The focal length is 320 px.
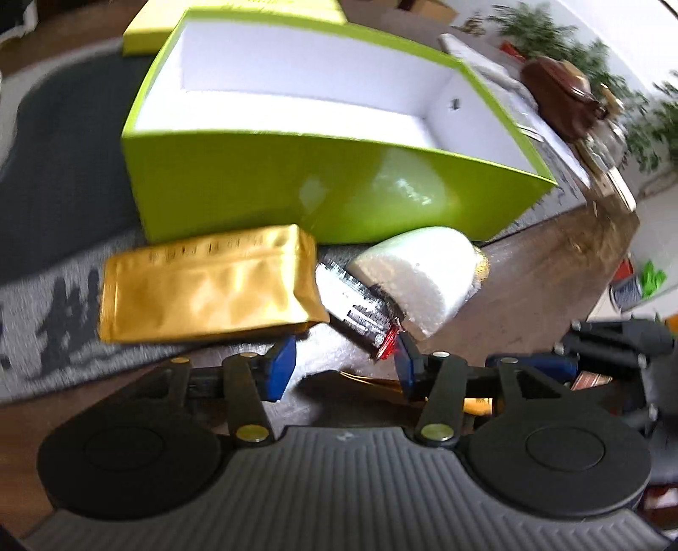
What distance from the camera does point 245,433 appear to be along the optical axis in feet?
0.20

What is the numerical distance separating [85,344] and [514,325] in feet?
1.10

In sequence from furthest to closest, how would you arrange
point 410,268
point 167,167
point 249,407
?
point 410,268
point 167,167
point 249,407

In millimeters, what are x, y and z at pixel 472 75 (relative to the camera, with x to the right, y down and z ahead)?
(134, -200, 267)

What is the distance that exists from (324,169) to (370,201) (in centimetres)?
4.3

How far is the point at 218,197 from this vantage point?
146mm

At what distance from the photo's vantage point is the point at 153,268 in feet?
0.50

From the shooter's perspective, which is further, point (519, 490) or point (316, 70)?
point (316, 70)

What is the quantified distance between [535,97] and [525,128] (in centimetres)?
15.8

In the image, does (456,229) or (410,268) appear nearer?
(410,268)

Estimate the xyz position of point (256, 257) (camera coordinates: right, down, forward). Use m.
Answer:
(-0.046, -0.005, 0.162)

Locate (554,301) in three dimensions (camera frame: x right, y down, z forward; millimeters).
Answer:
(242, 41, 304)

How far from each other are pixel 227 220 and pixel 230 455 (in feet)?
0.45

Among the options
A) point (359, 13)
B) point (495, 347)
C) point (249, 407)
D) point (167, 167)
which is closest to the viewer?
point (249, 407)

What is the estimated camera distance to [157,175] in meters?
0.12

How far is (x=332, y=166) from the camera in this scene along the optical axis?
148 mm

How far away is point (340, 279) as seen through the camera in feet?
0.68

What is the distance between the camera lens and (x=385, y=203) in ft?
0.62

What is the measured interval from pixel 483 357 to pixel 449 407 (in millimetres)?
191

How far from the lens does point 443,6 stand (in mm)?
1613

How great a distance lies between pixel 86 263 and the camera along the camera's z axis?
0.497ft

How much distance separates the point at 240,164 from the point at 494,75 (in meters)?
0.64

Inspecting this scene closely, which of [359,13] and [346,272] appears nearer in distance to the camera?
[346,272]
